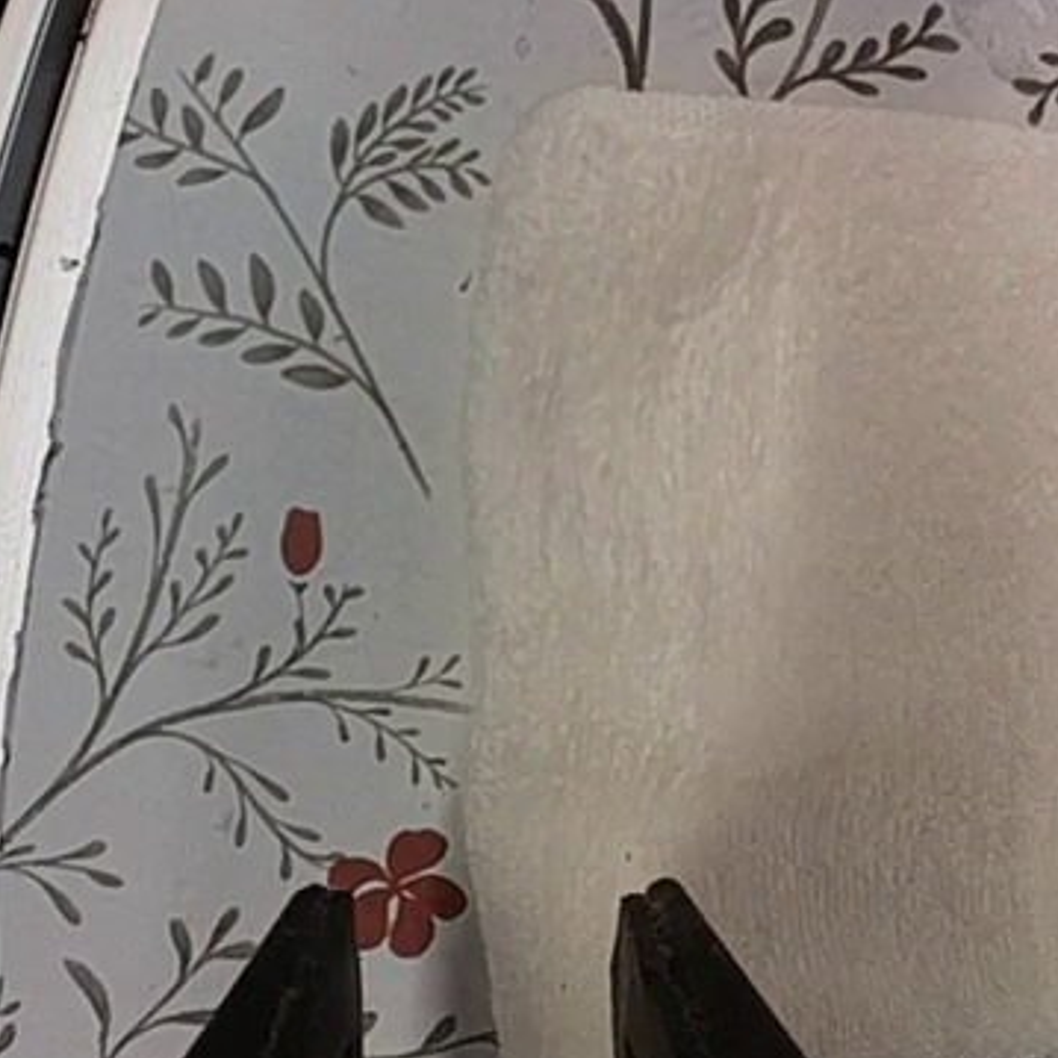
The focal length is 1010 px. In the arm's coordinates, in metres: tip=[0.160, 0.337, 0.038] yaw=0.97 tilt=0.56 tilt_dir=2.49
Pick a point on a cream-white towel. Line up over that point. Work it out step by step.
Cream-white towel: at (944, 475)
Where the gripper would land: (480, 851)
Gap right in the image ≈ 0.061 m
Gap up in the image ≈ 0.045 m
Image right, in the arm's axes = (cos(yaw), sin(yaw)) = (cos(0.97), sin(0.97)) = (0.565, 0.825)
Image up, in the arm's axes = (-sin(yaw), cos(yaw)) = (-0.825, 0.565)
Move = gap right × image right + gap up × image up = 0.061 × (0.565, 0.825) + 0.045 × (-0.825, 0.565) = (-0.003, 0.076) m
Target = tip + move = (0.160, 0.337) + (-0.003, 0.076) = (0.157, 0.413) m
Distance to move = √((-0.003)² + 0.076²) = 0.076 m
Already lined up (within 0.02 m)? 0.076 ≥ 0.02, so no
